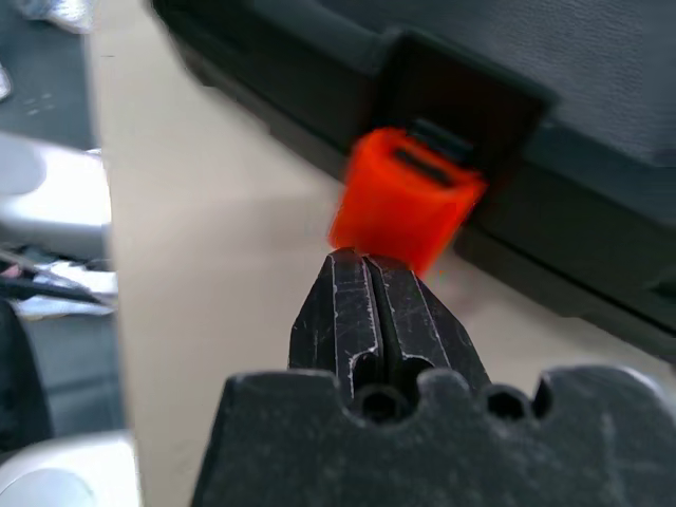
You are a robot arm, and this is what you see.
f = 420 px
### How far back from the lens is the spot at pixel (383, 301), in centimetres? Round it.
7 cm

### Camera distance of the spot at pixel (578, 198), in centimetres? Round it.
8 cm

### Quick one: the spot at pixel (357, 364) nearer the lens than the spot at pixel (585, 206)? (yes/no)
yes

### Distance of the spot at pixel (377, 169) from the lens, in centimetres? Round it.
9 cm

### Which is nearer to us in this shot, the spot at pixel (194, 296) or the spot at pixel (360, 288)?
the spot at pixel (360, 288)

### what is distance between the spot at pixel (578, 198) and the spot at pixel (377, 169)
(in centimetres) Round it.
4 cm

